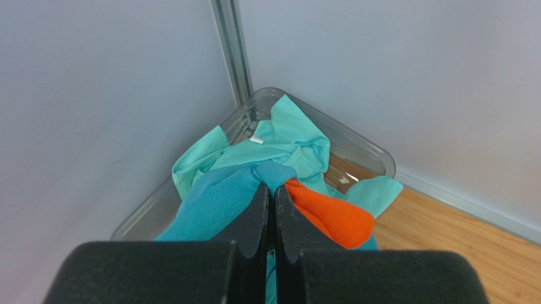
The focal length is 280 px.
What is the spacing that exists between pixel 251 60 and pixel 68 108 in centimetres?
33.3

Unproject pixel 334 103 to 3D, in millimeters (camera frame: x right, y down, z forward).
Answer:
(119, -91, 528)

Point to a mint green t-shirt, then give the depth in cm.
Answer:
[286,134], 58.2 cm

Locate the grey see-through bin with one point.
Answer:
(362, 142)

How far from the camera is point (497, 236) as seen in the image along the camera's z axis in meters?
0.499

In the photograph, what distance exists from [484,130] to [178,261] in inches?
19.19

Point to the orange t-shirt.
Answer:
(332, 217)

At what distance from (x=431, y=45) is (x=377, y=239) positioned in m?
0.334

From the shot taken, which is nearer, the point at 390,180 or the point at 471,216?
the point at 390,180

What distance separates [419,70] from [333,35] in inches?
5.14

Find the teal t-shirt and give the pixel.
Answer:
(215, 203)

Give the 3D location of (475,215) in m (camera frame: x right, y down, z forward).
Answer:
(0.384, 0.119, 0.519)

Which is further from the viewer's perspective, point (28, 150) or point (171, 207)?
point (171, 207)

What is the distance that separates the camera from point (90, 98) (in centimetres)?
33.6

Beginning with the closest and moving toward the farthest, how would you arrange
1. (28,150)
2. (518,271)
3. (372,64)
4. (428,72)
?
(28,150) < (428,72) < (372,64) < (518,271)

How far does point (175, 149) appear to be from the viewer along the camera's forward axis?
1.679 ft

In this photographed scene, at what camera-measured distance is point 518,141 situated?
382 mm

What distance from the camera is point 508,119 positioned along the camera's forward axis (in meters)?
0.366

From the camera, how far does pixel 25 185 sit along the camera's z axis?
311 millimetres

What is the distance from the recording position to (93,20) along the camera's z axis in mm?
303

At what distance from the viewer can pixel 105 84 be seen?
34.4 cm
